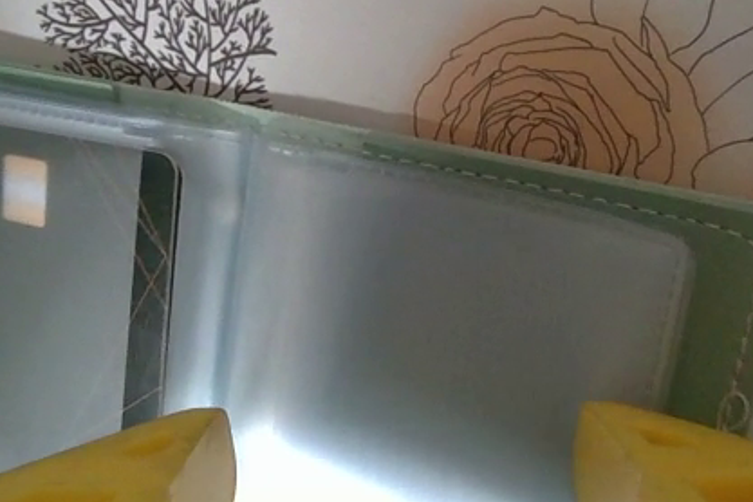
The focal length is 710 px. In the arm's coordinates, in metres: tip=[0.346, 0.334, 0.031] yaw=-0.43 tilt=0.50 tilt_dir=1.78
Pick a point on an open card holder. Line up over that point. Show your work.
Open card holder: at (354, 278)
Spot straight below the gripper: (425, 408)
Gap right in the picture ≈ -0.011 m
Gap up in the picture ≈ 0.019 m
Picture right, in the arm's axes = (cos(yaw), sin(yaw)) = (cos(-0.43), sin(-0.43)) = (0.909, -0.417)
Picture up, in the arm's axes = (-sin(yaw), cos(yaw)) = (0.417, 0.909)
Move = gap right * picture right + gap up * picture up = -0.011 * (0.909, -0.417) + 0.019 * (0.417, 0.909) = (-0.002, 0.022) m
Goal = tip + move = (0.346, 0.334) + (-0.002, 0.022) = (0.344, 0.356) m
Length of the move = sqrt((-0.002)^2 + 0.022^2) = 0.022 m
Lined up before moving (within 0.02 m)? 0.022 >= 0.02, so no
